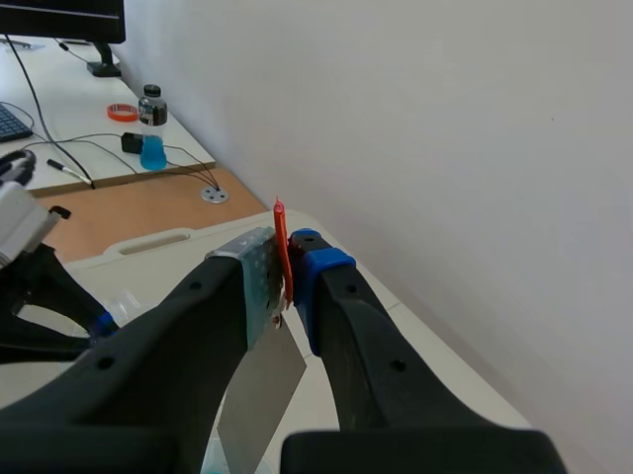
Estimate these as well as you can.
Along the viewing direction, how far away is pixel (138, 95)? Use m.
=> Pixel (138, 95) sits about 1.44 m away.
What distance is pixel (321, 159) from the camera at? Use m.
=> It's 0.86 m away.
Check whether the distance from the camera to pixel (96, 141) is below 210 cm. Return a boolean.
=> true
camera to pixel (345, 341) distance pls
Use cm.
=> The depth is 8 cm.
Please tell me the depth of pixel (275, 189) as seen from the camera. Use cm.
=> About 102 cm.
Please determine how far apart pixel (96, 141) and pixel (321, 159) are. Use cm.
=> I get 69 cm.
